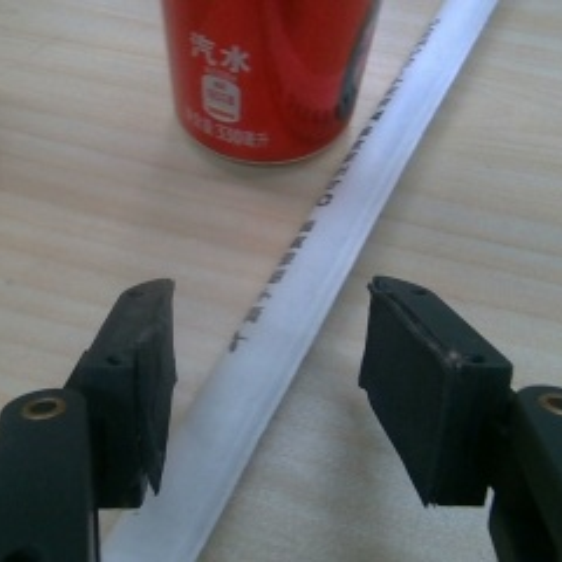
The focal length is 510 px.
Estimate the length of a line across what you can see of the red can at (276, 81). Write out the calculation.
Physical size ~ 5.2 cm
Opposite edges: (172, 81), (359, 81)
Size in the image = 359 - 172 = 187 px
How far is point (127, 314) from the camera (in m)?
0.08
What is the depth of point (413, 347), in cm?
7.7
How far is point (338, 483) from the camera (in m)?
0.11
